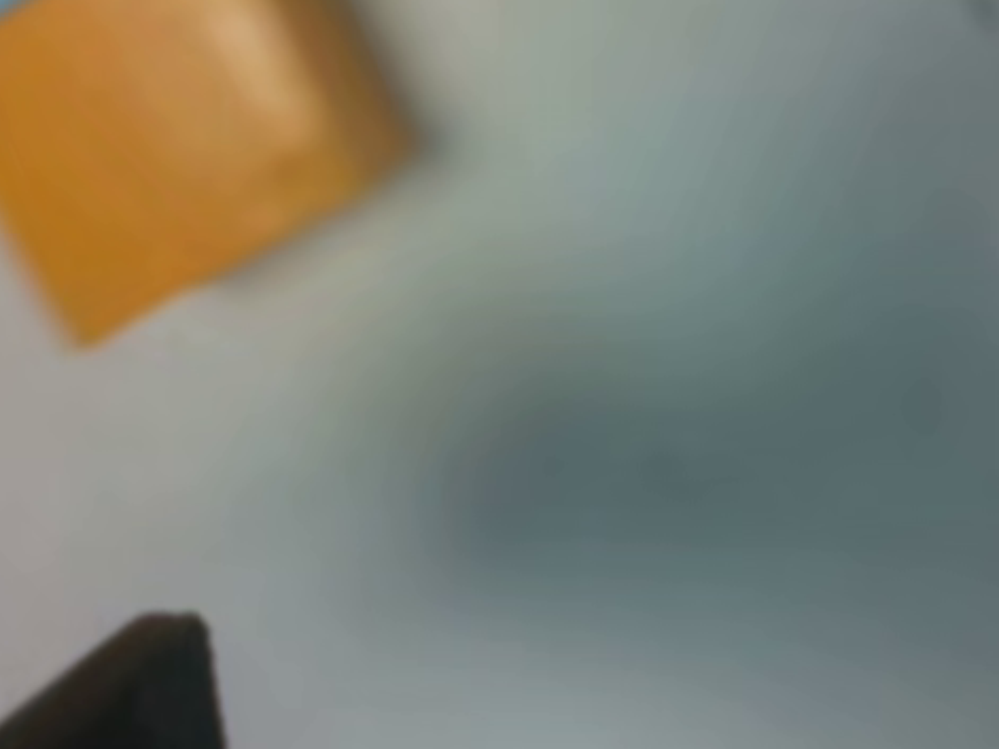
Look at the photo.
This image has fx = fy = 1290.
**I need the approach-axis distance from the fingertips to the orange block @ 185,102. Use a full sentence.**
The fingertips would come level with the orange block @ 185,102 after a forward move of 0.068 meters.

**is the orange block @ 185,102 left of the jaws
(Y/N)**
Y

